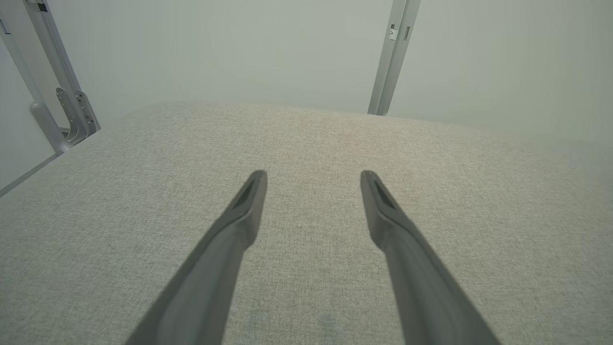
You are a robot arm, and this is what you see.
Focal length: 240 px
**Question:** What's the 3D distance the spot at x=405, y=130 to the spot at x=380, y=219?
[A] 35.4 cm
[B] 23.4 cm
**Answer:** A

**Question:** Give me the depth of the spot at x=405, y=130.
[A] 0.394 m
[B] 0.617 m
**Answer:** A

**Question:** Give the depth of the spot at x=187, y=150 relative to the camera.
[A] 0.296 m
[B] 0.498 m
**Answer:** A

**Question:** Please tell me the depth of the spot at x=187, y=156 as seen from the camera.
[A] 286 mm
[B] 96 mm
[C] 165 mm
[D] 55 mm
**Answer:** A

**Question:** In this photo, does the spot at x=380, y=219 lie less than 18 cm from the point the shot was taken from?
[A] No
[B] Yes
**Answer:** B

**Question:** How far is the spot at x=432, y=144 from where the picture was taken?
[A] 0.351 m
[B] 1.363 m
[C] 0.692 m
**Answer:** A

